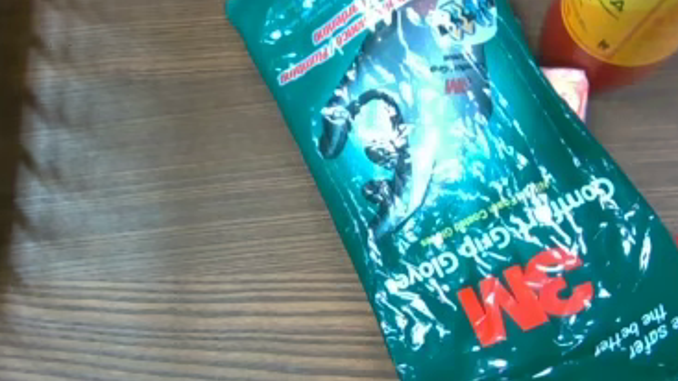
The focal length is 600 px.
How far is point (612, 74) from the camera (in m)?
0.284
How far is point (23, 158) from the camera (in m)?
0.365
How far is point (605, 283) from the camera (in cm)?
26.1
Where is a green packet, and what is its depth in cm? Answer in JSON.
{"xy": [538, 294], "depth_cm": 27.2}
